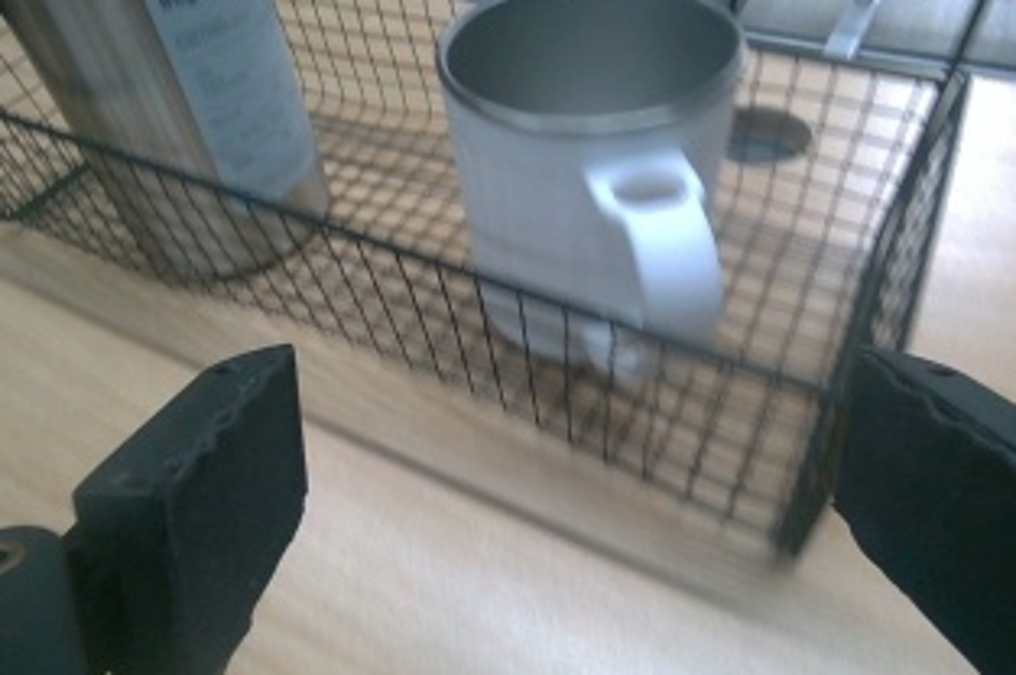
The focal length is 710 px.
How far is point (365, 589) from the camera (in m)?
0.210
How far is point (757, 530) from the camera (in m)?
0.210
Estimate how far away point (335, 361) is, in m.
0.267
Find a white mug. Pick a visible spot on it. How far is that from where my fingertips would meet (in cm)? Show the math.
Where the fingertips would meet: at (564, 384), depth ≈ 11.2 cm
White mug: at (585, 167), depth ≈ 18.2 cm
Forward = object depth - fingertip depth = 18.2 - 11.2 = 7.0 cm
Right of the fingertips ≈ 1.1 cm
Down from the fingertips ≈ -5.2 cm
Total distance = √(forward² + right² + down²) = √(7.0² + 1.1² + (-5.2)²) = 8.8 cm
